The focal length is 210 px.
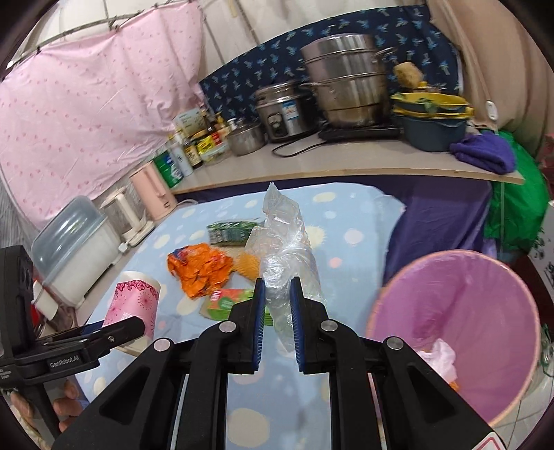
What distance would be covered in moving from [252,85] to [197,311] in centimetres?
116.3

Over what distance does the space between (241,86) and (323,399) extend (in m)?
1.356

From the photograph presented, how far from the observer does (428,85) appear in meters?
0.496

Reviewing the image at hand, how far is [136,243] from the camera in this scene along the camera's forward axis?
719mm

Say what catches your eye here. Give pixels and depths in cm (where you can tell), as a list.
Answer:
- counter [346, 163]: 51.5 cm
- pink trash bin [461, 325]
- clear plastic bag [284, 242]
- lidded white container [73, 256]
- pink kettle [154, 194]: 79.9 cm

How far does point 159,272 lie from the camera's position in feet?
1.505

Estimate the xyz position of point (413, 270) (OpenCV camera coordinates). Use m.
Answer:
(0.176, 0.049, 0.236)

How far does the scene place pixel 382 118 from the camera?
1.908 feet

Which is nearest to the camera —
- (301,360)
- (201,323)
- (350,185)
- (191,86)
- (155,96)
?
(301,360)

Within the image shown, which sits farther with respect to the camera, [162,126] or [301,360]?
[162,126]

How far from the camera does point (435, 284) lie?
246mm

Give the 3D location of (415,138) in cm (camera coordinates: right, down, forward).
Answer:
(37.0, -25.5, 45.1)

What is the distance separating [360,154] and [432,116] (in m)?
0.235

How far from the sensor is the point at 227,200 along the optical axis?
0.644 m

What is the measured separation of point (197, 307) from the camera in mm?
336

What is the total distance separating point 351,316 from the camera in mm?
250

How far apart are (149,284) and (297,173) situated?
47.1cm

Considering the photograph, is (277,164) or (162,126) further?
(162,126)
